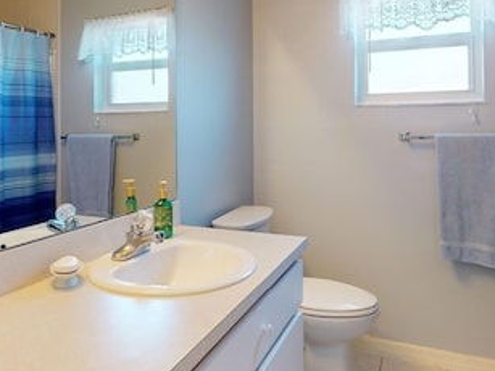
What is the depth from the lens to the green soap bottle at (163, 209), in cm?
148.8
